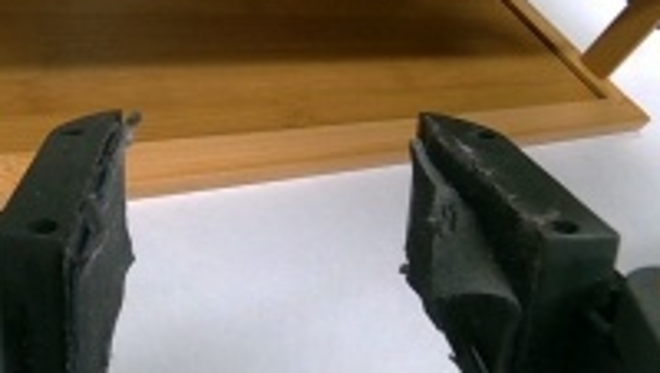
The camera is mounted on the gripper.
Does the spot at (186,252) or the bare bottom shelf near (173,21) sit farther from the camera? The bare bottom shelf near (173,21), by depth.
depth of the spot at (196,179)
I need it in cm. That's 27.1 centimeters.
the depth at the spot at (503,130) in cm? Maybe 38.9 centimeters.
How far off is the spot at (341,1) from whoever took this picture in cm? 41.6 centimeters.
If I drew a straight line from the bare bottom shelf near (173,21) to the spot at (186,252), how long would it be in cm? About 13.1 centimeters.
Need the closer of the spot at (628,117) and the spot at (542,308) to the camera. The spot at (542,308) is closer.
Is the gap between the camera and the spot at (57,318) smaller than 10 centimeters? Yes
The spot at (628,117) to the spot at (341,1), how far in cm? Roughly 18.8 centimeters.
